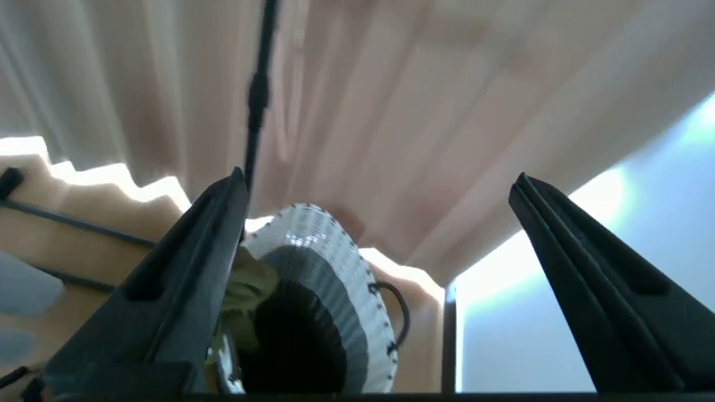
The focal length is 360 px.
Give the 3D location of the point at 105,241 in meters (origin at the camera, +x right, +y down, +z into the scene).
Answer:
(-0.756, 0.122, 1.064)

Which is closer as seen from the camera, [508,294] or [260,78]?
[260,78]

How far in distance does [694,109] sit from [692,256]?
28.8 cm

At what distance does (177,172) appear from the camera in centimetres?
112.3

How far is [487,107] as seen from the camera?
78.0cm

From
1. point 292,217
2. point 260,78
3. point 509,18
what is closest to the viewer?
point 260,78

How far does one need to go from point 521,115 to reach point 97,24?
0.919 metres

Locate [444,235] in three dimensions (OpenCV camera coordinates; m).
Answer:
(0.289, 0.113, 1.199)

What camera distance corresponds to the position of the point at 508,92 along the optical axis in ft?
2.433

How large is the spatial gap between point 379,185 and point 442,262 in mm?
453

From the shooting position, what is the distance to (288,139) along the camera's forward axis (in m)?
0.940

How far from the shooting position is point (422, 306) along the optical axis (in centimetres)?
130.0

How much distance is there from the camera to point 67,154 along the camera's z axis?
107.9cm

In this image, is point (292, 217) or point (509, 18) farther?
point (292, 217)

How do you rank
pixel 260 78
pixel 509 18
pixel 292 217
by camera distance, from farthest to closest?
1. pixel 292 217
2. pixel 509 18
3. pixel 260 78

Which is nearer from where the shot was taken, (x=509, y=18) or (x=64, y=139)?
(x=509, y=18)

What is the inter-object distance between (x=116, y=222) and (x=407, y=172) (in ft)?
2.964

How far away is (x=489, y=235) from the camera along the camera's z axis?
115.9 cm

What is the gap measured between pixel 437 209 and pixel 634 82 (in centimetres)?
56.7

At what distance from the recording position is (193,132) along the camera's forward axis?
3.136 feet

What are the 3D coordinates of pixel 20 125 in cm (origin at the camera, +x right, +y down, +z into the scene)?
(-100.7, -22.6, 105.4)

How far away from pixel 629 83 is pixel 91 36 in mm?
1100

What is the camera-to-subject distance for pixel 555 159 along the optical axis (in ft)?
2.822
